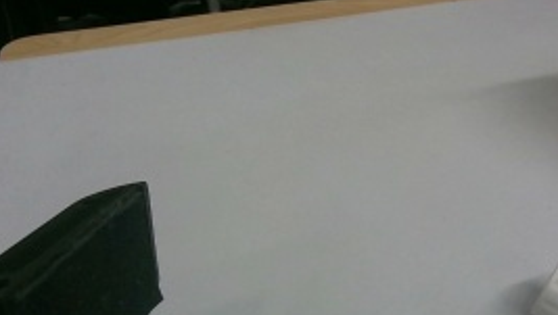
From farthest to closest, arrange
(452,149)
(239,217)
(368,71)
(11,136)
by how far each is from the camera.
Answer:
(368,71) → (11,136) → (452,149) → (239,217)

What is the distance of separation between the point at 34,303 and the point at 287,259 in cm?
14.1

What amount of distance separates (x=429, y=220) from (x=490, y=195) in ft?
0.126

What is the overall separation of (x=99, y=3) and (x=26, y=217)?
5.649ft

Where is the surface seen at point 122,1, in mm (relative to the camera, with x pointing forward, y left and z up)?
(1707, 544, 550)

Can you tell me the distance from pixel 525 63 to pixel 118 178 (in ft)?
0.956

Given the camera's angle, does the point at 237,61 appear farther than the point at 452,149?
Yes

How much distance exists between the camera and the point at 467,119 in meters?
0.270

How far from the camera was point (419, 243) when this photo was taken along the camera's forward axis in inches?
7.71

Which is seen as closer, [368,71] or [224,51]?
[368,71]

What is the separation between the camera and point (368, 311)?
6.72 inches

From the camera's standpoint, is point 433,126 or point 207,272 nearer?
point 207,272

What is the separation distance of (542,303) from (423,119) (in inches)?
5.68

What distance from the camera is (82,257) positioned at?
6.9 cm

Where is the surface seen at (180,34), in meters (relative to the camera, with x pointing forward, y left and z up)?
(0.430, 0.087, 0.111)

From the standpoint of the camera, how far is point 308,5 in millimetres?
487

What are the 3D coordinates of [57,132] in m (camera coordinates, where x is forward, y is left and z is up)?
(0.281, 0.127, 0.014)

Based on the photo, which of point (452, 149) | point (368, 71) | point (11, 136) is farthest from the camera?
point (368, 71)

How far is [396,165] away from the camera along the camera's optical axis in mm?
239

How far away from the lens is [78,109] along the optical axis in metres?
0.300

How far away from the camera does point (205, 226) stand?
21.4cm

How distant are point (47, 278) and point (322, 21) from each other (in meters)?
0.367

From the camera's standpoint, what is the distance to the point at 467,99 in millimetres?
289
